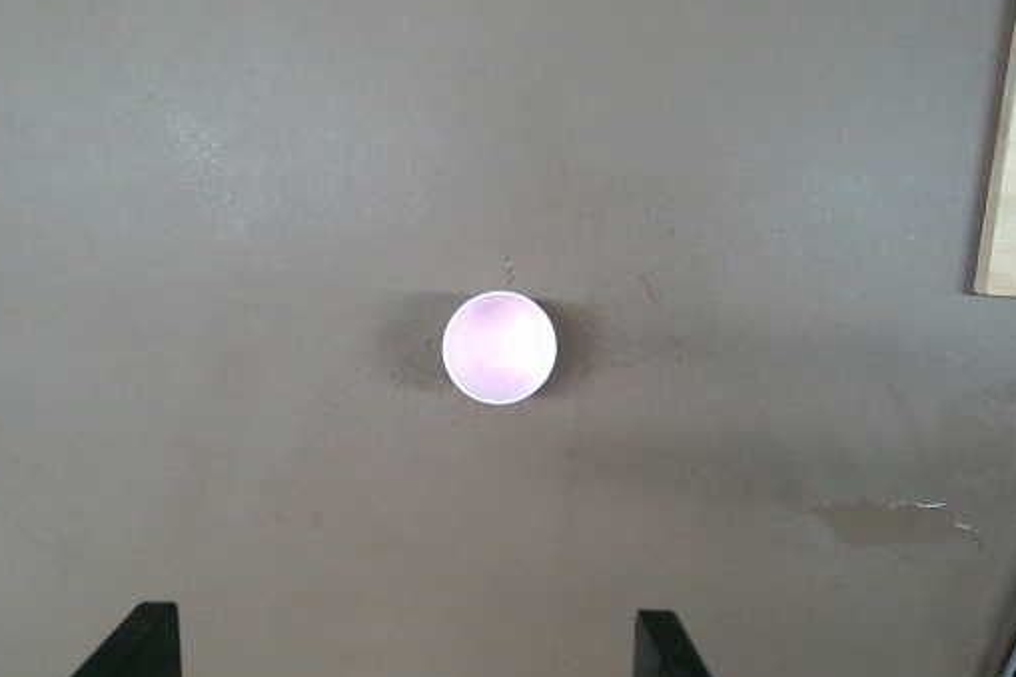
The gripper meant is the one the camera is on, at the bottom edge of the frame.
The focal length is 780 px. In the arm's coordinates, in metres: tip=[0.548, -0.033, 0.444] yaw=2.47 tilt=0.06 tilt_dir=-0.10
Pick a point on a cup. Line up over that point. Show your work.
Cup: at (498, 348)
Going straight down, the gripper lands at: (469, 381)
Error right in the picture ≈ 0.020 m
Error up in the picture ≈ 0.020 m
Picture right, in the arm's axes = (cos(yaw), sin(yaw)) = (cos(2.47), sin(2.47)) = (-0.783, 0.622)
Picture up, in the arm's axes = (-sin(yaw), cos(yaw)) = (-0.622, -0.783)
Move = error right × picture right + error up × picture up = 0.020 × (-0.783, 0.622) + 0.020 × (-0.622, -0.783) = (-0.028, -0.003) m
New position = tip + move = (0.548, -0.033) + (-0.028, -0.003) = (0.520, -0.036) m
Length of the move = √((-0.028)² + (-0.003)²) = 0.028 m
Lined up already (within 0.02 m)? 0.028 ≥ 0.02, so no
